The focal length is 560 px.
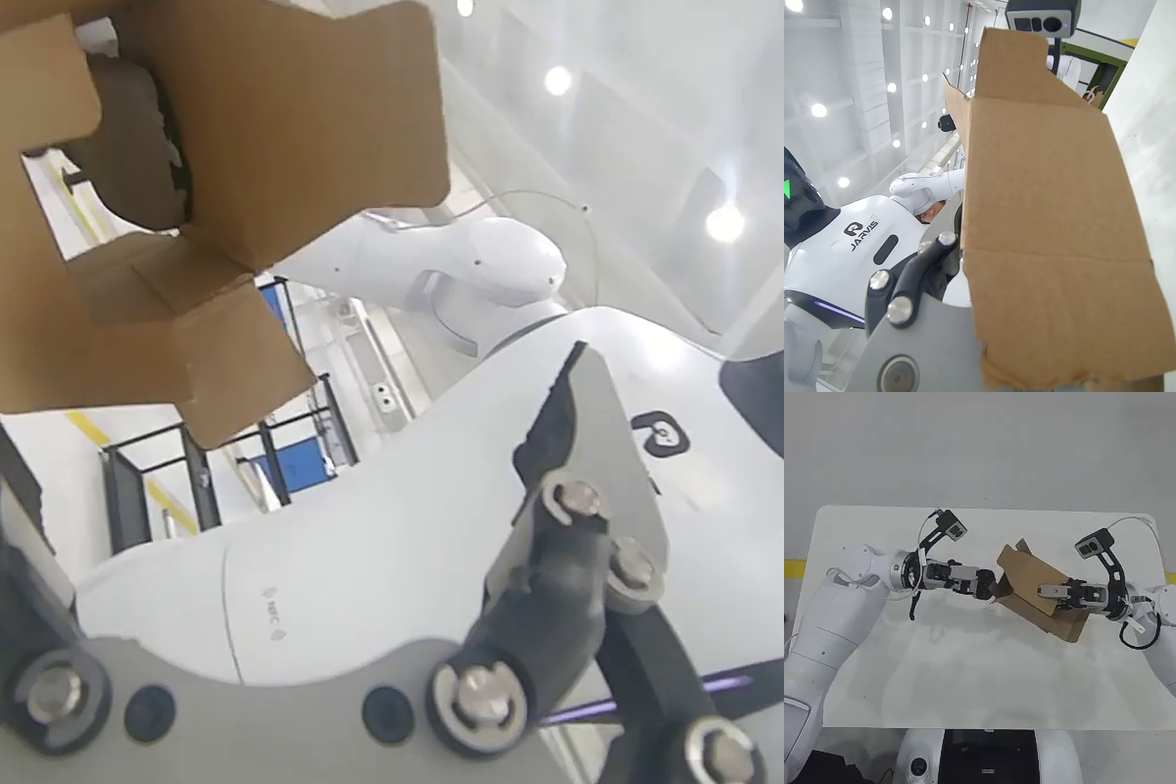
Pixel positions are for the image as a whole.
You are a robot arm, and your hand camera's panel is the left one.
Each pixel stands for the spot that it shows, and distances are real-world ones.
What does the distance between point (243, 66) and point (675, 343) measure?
436mm

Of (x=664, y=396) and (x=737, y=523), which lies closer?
(x=737, y=523)

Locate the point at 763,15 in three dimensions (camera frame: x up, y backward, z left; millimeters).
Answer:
(2031, -3091, -2039)

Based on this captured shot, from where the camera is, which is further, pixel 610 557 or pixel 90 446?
pixel 90 446

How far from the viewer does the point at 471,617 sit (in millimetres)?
406

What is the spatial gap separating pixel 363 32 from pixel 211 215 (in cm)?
7.8

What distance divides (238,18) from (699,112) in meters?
4.41

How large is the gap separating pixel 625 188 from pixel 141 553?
4.71 m

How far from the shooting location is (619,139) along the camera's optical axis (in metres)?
4.23

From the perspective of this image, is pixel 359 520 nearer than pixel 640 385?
No

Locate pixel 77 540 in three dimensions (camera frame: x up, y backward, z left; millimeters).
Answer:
(-556, -1929, 1135)

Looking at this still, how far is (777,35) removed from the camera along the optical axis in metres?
3.10

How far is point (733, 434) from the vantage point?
1.333 ft

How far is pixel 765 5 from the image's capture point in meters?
3.06

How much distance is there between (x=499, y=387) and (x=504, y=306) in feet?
0.44

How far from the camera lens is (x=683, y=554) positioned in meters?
0.37

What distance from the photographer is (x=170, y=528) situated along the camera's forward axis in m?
2.93

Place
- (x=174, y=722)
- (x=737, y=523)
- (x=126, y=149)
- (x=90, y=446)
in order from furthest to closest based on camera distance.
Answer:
1. (x=90, y=446)
2. (x=737, y=523)
3. (x=126, y=149)
4. (x=174, y=722)

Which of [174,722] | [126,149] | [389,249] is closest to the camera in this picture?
[174,722]

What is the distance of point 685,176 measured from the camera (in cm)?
400.9

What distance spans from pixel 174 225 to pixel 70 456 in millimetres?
2240

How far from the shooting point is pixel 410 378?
18.472ft

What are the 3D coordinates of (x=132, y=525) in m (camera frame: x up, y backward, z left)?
(-0.595, -2.358, 1.123)
